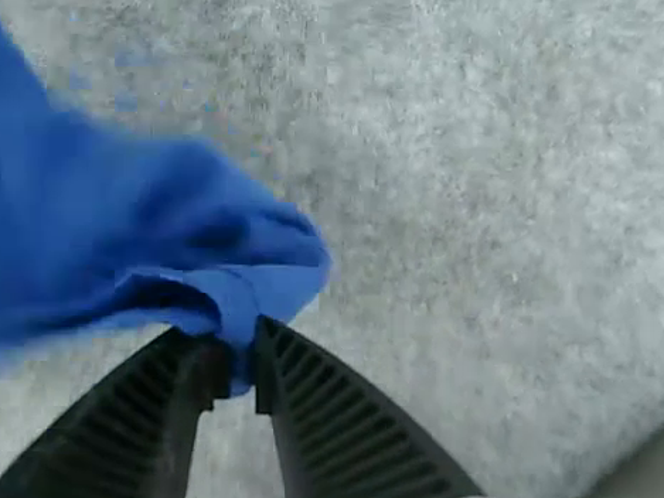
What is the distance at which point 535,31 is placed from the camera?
0.226 meters

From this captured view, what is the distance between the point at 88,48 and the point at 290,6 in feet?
0.213

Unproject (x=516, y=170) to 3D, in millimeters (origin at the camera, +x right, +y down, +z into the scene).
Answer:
(64, -27, 228)

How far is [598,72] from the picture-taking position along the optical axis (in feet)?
0.762

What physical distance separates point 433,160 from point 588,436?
0.114 metres

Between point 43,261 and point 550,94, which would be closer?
point 43,261

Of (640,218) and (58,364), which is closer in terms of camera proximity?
(58,364)

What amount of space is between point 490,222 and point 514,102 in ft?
0.138

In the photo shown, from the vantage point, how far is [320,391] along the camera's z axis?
0.361ft

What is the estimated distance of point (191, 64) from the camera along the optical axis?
19.9 cm

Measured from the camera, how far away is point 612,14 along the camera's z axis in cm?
23.1

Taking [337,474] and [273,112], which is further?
[273,112]

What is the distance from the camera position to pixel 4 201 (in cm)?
17.1

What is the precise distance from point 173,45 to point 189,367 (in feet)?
0.400

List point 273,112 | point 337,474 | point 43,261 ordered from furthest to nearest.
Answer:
point 273,112
point 43,261
point 337,474

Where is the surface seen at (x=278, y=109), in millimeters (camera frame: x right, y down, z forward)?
(-17, -45, 206)

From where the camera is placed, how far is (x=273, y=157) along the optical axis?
0.207m

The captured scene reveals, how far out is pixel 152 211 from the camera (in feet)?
0.569

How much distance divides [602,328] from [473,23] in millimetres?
117

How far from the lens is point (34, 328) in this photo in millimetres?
174

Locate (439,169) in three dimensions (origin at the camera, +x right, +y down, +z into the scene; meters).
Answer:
(0.037, -0.027, 0.222)

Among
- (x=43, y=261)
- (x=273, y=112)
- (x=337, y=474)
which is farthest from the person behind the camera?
(x=273, y=112)
